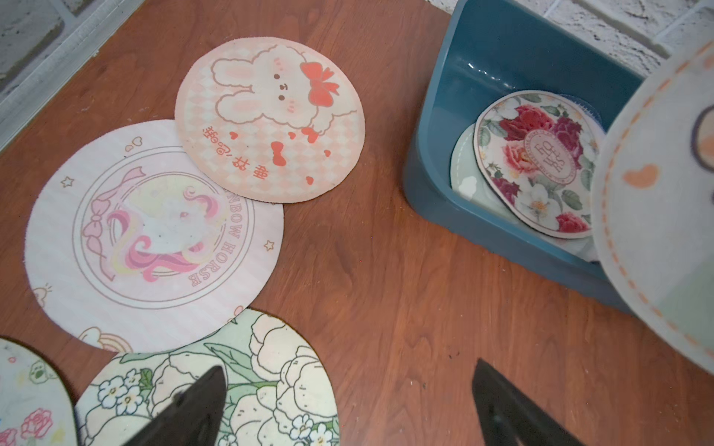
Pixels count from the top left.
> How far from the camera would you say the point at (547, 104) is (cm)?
About 30.7 centimeters.
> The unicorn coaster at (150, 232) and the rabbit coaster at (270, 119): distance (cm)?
Just about 13.7 centimeters.
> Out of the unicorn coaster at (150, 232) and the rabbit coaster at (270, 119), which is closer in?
I'd say the unicorn coaster.
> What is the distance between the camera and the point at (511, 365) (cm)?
Its depth is about 23.1 centimeters.
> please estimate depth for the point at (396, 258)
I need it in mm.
That's 234 millimeters.
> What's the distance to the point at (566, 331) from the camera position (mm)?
About 254 millimeters from the camera.
